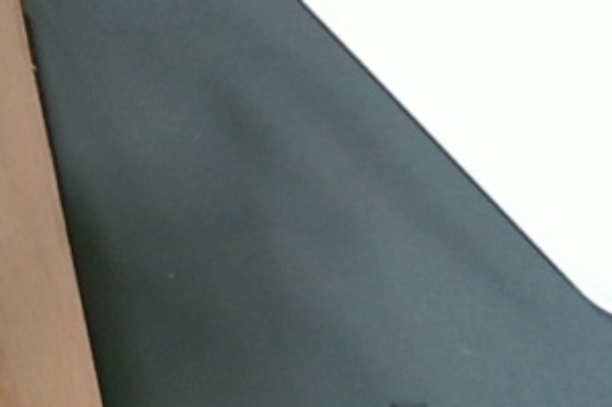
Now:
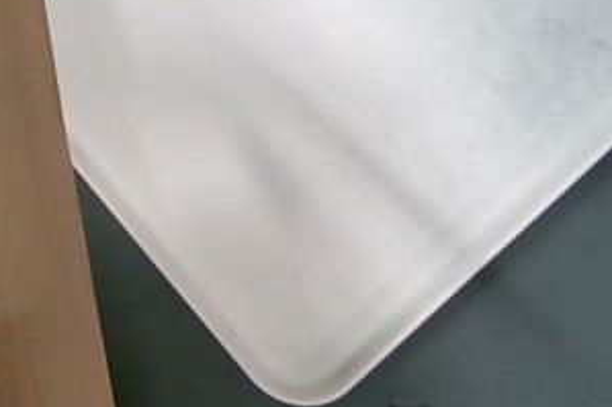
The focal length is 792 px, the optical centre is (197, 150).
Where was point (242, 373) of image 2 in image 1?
[553, 284]
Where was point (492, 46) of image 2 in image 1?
out of view
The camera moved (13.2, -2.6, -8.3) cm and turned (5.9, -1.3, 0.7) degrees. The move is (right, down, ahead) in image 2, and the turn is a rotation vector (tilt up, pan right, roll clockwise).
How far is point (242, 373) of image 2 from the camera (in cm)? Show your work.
In image 1: (553, 284)
Lens distortion: small
With the camera's turn undone = (553, 284) rotated by (-5.9, 1.3, -0.7) degrees = (586, 367)
Shift in x = 586 - 242 = 344 px
Pixels from centre = 586 - 197 = 389 px
Depth = (focal length * move right - pixels from centre * move ahead) / shift = (792 * 13.2 - 389 * (-8.3)) / 344 = (10454.4 - (-3228.7)) / 344 = 13683.1 / 344 = 39.8 cm
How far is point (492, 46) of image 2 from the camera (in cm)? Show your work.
In image 1: out of view, so can't triangulate
Depth ~ 34.2 cm
